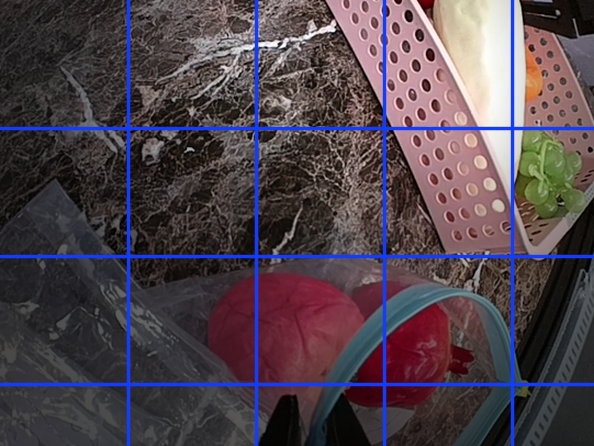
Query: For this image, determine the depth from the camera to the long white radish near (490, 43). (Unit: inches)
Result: About 7 inches from the camera.
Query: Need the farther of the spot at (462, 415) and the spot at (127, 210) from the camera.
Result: The farther one is the spot at (462, 415).
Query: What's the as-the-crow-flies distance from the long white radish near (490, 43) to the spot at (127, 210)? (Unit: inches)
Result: 9 inches or so.
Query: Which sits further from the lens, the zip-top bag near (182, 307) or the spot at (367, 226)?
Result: The spot at (367, 226) sits farther back.
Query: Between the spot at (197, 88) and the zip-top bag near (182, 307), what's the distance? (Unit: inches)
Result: About 5 inches apart.
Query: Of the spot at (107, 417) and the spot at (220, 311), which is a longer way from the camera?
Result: The spot at (107, 417), it's more distant.
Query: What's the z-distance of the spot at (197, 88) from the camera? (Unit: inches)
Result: 9 inches or so.
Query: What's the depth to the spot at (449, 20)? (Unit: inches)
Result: It's about 8 inches away.
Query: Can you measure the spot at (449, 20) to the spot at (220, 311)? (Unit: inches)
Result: The distance is about 8 inches.
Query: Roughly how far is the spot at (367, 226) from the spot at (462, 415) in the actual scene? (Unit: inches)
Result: approx 7 inches
